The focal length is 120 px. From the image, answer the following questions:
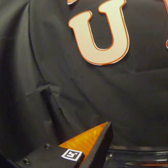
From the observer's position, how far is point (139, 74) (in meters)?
0.48

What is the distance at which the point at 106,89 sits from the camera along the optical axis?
631 millimetres

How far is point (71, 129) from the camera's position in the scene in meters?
0.82

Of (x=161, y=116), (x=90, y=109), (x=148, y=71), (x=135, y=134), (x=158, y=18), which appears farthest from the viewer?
(x=90, y=109)

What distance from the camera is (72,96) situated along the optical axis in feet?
2.55

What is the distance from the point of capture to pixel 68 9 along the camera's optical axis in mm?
595

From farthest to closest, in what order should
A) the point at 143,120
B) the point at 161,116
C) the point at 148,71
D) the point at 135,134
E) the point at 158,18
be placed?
the point at 135,134, the point at 143,120, the point at 161,116, the point at 148,71, the point at 158,18

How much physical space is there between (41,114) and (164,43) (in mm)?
786

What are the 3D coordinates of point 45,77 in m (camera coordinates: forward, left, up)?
(0.759, 0.252, 0.036)

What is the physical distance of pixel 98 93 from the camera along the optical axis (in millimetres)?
679

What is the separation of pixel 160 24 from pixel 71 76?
0.57m

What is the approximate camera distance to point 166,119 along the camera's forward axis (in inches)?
19.48

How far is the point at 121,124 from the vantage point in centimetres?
68.8

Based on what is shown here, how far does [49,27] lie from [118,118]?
0.76 metres

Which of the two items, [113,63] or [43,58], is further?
[43,58]

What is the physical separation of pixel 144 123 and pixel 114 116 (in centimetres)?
18.5

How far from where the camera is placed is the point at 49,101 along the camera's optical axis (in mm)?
752

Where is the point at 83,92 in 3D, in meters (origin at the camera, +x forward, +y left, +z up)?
(0.746, 0.004, -0.056)

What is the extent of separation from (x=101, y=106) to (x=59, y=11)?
0.71m

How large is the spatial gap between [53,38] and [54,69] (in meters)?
0.22

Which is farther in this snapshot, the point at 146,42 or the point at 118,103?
the point at 118,103

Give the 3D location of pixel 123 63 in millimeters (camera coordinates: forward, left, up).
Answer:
(507, -169, 103)
